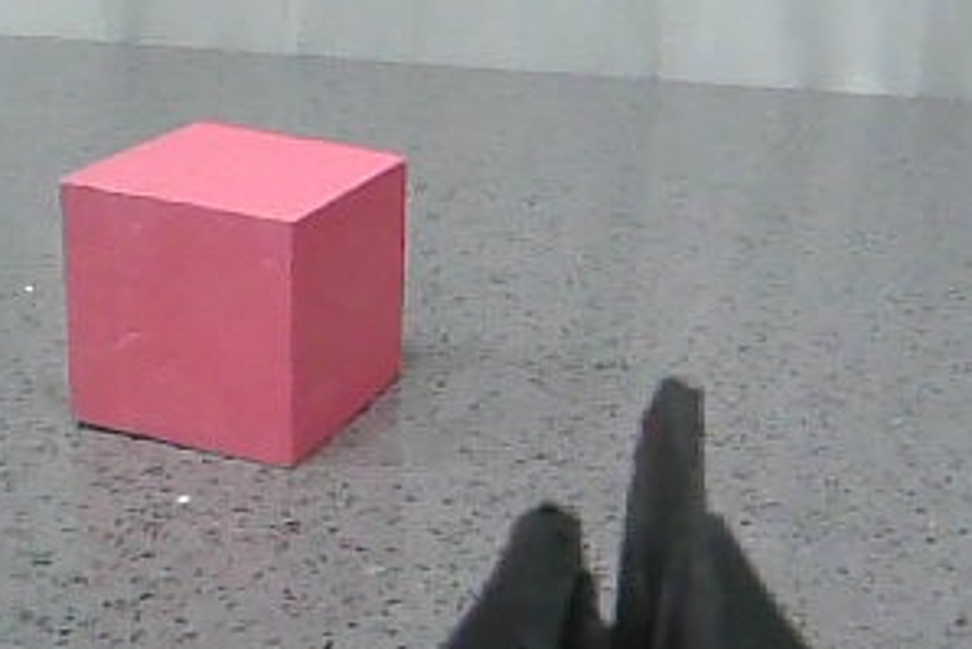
A gripper closing on the red cube needs an opening of about 8.0 centimetres.
The distance between the lens and the red cube is 35.8 centimetres.
